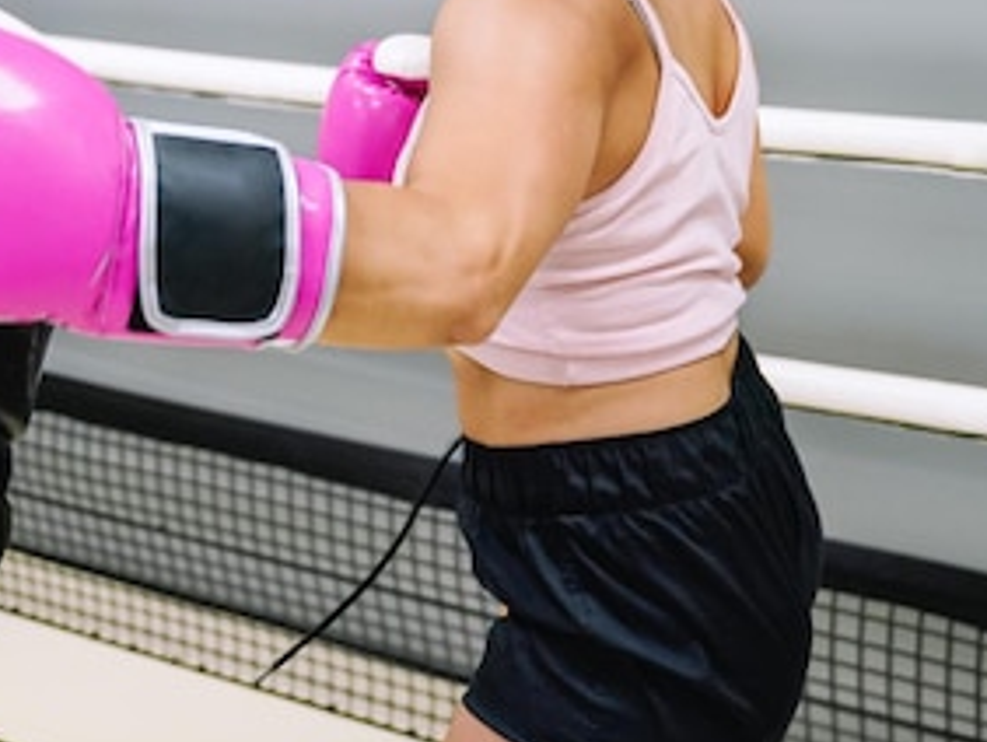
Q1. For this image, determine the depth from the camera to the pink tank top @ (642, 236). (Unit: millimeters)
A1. around 1162mm

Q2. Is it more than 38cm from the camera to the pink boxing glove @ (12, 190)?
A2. yes

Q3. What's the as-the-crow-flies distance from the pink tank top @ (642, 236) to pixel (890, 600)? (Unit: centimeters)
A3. around 69.5cm

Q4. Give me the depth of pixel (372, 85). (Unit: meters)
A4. around 1.303m

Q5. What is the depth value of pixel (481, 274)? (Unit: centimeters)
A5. around 101.1cm

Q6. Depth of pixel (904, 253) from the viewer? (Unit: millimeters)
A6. around 1691mm

